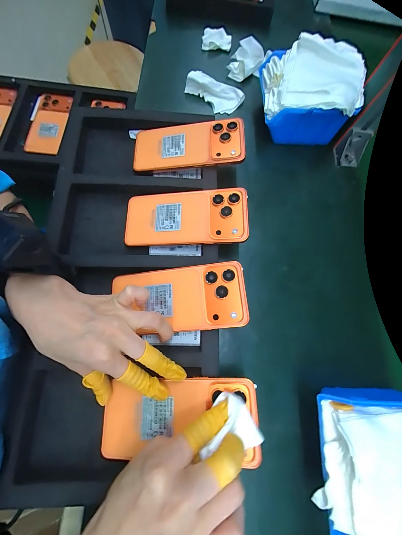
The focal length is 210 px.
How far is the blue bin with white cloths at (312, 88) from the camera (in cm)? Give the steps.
Edges: (309, 32), (310, 145)
Real size across the line of sight ≈ 18.4 cm
Size in the image = √((310 - 309)² + (145 - 32)²) = 113 px
Distance from the camera = focal length · real size / size in the image = 210 · 18.4 / 113 = 34.2 cm
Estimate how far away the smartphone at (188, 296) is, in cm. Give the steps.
Edges: (112, 293), (243, 277)
Real size across the line of sight ≈ 15.8 cm
Size in the image = √((243 - 112)² + (293 - 277)²) = 132 px
Distance from the camera = focal length · real size / size in the image = 210 · 15.8 / 132 = 25.1 cm
